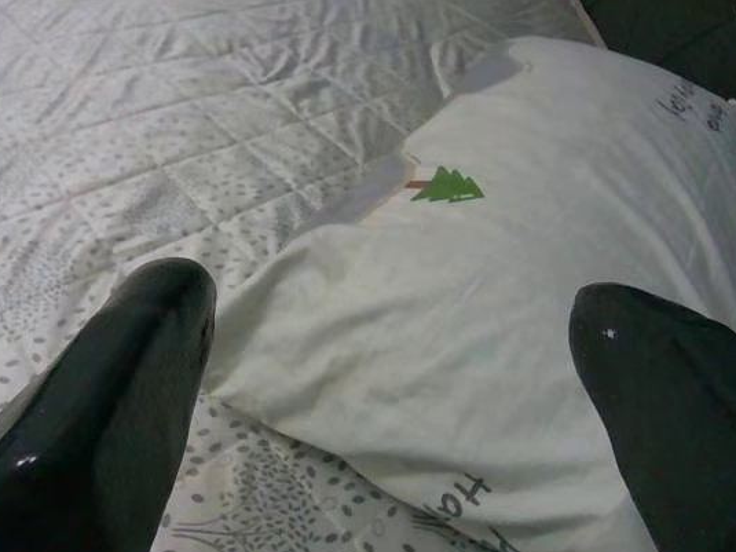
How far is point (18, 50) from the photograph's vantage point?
2.165ft

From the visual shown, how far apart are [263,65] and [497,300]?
540 millimetres

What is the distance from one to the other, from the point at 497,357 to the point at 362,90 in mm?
518

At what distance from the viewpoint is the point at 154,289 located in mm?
83

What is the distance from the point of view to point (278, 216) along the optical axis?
555 mm

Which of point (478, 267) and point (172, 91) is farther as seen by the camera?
point (172, 91)

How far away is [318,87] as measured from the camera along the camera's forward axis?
72.5 centimetres

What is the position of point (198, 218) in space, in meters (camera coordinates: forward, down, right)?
(0.535, -0.055, -0.161)

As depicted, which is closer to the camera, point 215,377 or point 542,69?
point 215,377

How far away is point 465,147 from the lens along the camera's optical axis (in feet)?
1.401

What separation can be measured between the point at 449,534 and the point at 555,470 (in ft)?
0.399

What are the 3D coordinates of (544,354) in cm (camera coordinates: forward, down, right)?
(31.9, 4.4, 10.0)

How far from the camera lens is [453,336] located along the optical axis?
1.081ft

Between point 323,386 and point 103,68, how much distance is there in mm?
534

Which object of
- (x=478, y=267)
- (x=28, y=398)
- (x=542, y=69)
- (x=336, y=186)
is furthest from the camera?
(x=336, y=186)

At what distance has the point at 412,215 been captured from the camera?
381mm

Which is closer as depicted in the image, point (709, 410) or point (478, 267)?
point (709, 410)

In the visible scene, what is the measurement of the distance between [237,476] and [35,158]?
383 mm

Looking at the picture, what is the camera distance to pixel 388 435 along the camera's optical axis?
335 millimetres

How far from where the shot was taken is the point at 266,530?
1.198ft

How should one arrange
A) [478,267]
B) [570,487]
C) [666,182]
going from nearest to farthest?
[570,487]
[478,267]
[666,182]

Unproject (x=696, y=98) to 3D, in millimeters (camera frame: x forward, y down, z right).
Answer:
(555, -176, 326)

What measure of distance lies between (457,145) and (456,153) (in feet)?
0.041
